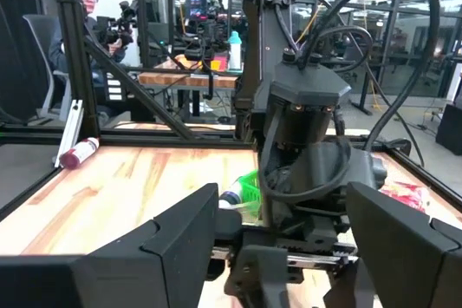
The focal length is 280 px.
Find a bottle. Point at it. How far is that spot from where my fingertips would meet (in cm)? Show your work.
Where the fingertips would meet: pixel (289, 197), depth ~ 10.9 cm
Bottle: pixel (71, 159), depth ~ 53.3 cm
Ahead = object depth - fingertip depth = 53.3 - 10.9 = 42.4 cm
Right of the fingertips ~ -37.4 cm
Down from the fingertips ~ 0.1 cm
Distance = sqrt(ahead**2 + right**2 + down**2) = sqrt(42.4**2 + (-37.4)**2 + 0.1**2) = 56.5 cm
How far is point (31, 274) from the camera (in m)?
0.034
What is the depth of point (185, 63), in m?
1.804
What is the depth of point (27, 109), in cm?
305.3
